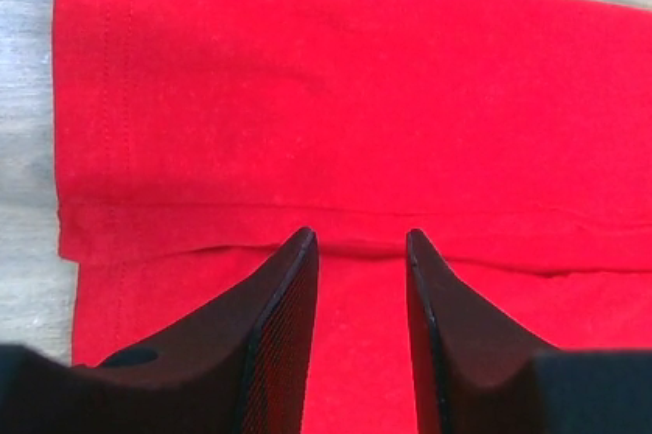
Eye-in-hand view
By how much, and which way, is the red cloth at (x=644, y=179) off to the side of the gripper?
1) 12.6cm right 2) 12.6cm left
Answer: 1)
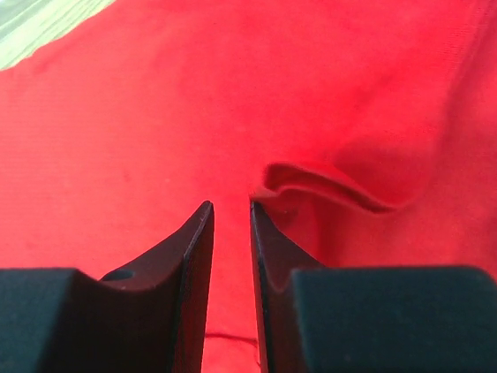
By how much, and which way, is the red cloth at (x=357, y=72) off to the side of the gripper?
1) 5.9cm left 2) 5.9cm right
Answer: 2)
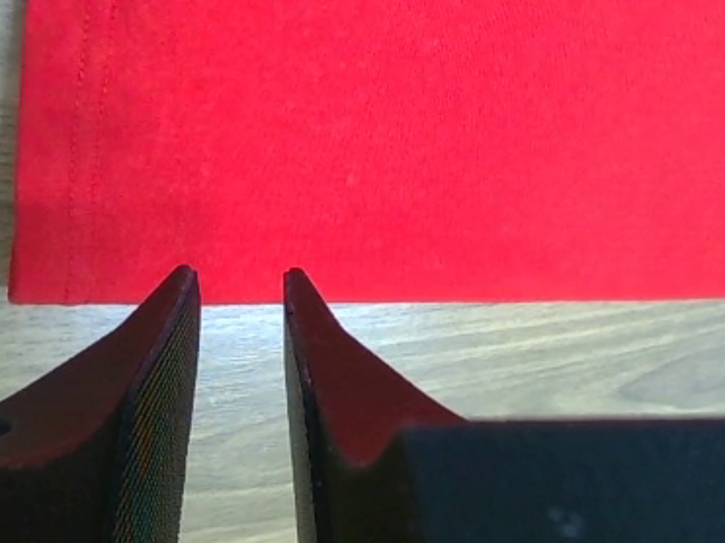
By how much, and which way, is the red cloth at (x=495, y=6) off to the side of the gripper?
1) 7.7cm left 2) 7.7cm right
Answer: 2)
